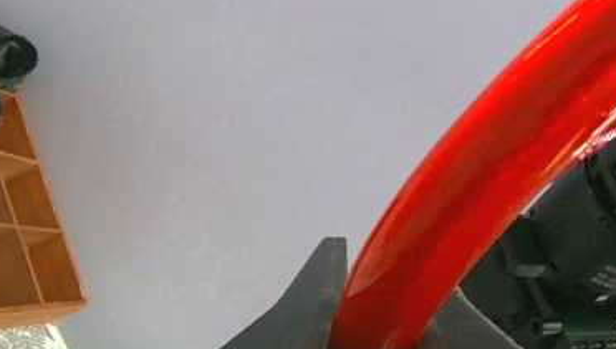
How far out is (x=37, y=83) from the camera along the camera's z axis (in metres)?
0.871

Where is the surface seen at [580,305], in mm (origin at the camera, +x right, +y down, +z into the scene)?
(123, 59, 310)

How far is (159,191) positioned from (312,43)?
0.826ft

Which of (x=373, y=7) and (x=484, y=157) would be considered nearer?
(x=484, y=157)

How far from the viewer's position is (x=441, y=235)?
0.279 ft

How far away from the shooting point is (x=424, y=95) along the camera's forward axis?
83.3 centimetres

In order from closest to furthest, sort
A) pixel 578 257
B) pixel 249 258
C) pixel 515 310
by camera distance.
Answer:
pixel 578 257, pixel 515 310, pixel 249 258

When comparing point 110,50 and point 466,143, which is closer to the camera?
point 466,143

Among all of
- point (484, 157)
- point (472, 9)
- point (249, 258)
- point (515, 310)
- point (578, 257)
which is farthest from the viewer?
point (249, 258)

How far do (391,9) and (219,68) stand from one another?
0.214 meters

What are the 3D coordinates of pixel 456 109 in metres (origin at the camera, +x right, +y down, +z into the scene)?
(0.178, -0.077, 0.832)

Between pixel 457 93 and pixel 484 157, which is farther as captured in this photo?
pixel 457 93

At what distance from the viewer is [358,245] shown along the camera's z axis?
859mm

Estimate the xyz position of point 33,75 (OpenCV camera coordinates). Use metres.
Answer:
(-0.317, -0.117, 0.870)

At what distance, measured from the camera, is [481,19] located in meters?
0.817

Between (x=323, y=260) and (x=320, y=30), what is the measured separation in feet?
2.402

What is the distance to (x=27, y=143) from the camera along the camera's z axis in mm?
849

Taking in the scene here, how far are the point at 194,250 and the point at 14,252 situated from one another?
207mm

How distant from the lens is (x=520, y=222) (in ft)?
1.036

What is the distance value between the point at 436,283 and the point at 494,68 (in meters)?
0.773

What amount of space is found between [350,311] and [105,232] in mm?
825

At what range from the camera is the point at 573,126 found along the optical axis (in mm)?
76

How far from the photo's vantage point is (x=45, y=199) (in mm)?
830
